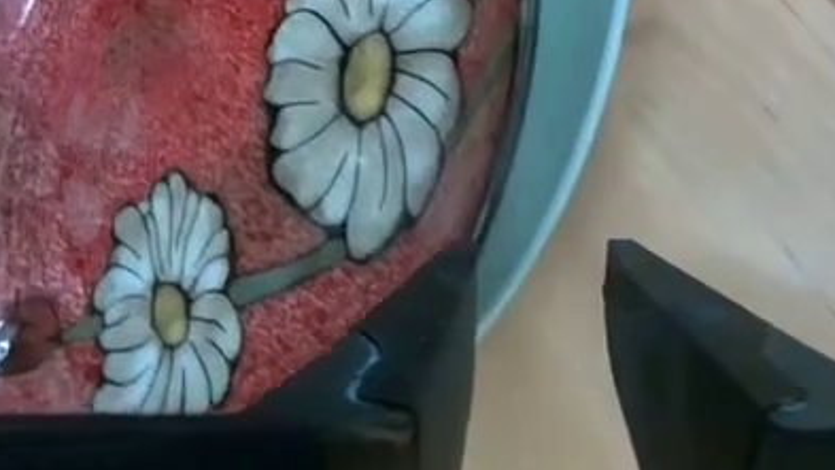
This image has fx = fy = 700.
gripper pushed 10 cm where it points... still short of the dark red flowered plate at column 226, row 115?
No
How should I move — left/right, up/down — so the gripper aims at the dark red flowered plate? Roughly is fine.
Left 8 cm and up 0 cm
